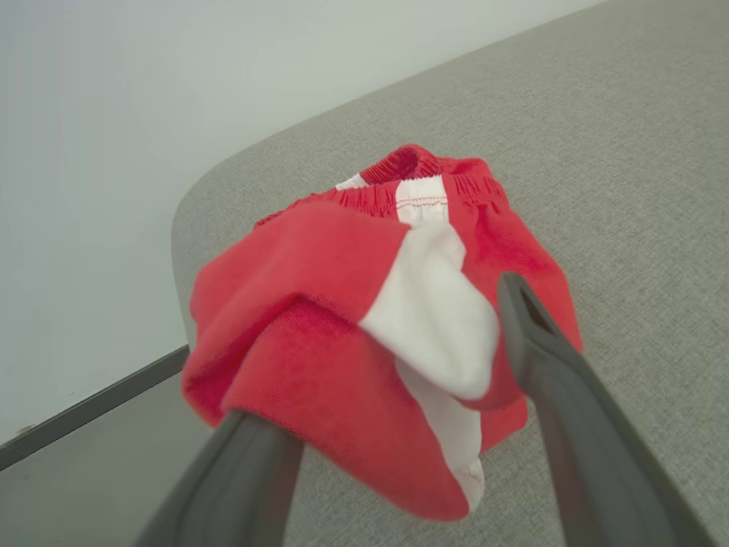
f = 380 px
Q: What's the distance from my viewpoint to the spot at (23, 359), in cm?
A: Roughly 57.2 centimeters.
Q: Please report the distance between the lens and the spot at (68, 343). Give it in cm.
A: Roughly 58.4 centimeters.
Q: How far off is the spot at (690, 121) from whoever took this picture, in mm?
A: Roughly 232 millimeters.
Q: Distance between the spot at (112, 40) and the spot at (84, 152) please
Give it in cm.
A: Roughly 11.8 centimeters.
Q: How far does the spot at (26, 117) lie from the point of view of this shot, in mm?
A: Roughly 353 millimeters.
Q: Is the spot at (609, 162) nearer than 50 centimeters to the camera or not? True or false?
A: True.
